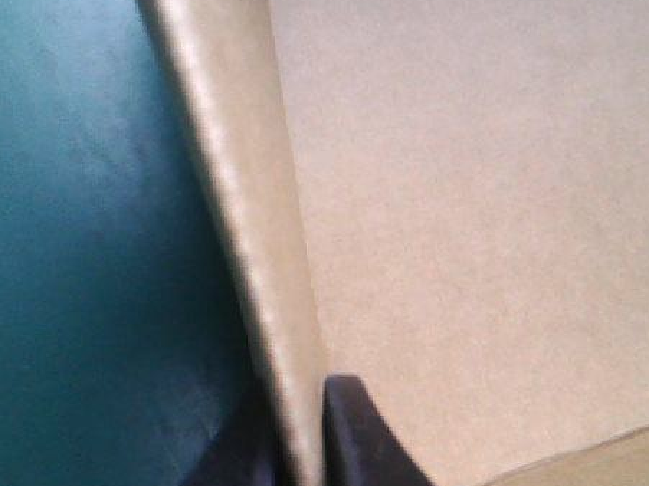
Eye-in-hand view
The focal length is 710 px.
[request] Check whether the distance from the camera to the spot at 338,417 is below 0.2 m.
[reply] yep
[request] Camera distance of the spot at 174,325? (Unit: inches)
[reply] 7.8
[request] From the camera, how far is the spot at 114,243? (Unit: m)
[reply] 0.191
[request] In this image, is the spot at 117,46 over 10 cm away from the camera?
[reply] yep
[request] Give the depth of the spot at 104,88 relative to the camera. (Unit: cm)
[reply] 18.8
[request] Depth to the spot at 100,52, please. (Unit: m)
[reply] 0.187
